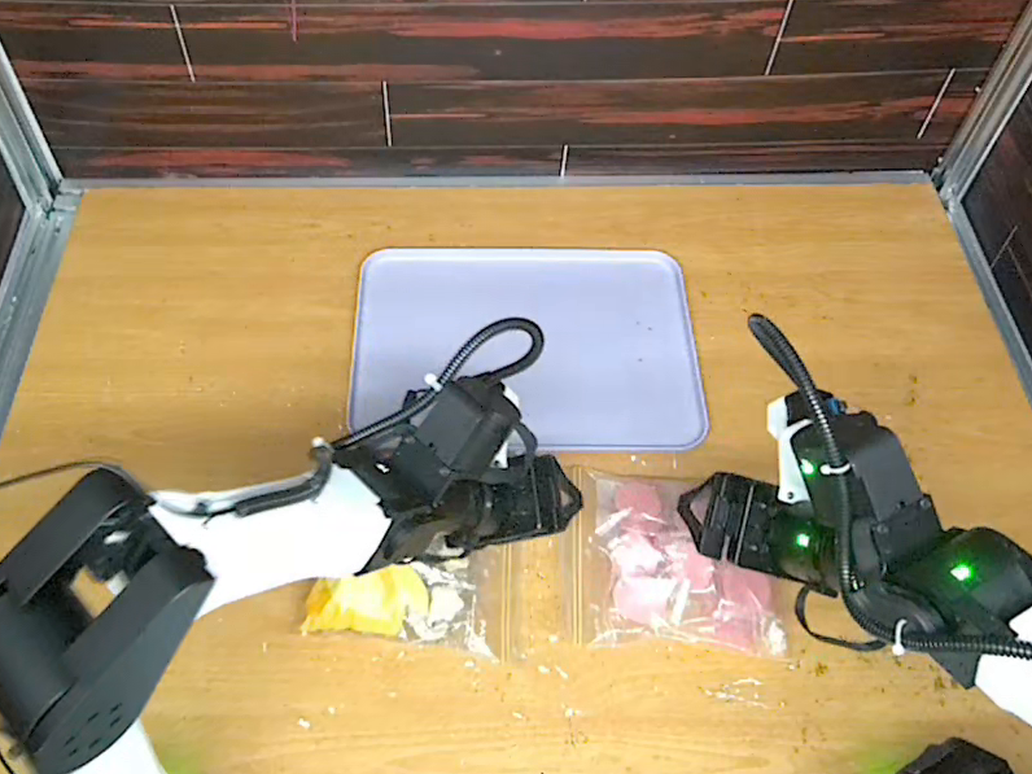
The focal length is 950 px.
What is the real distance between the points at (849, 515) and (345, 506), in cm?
32.7
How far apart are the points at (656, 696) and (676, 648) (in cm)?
4.6
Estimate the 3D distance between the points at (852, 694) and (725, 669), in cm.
11.0
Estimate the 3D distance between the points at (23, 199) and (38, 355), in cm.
28.1
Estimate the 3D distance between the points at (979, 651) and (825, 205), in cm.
75.9
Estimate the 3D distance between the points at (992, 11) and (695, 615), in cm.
73.6
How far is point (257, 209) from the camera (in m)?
1.207
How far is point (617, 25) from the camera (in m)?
1.058
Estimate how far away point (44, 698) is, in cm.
45.3
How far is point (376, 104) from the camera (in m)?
1.136
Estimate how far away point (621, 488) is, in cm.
94.9
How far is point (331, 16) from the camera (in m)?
1.047
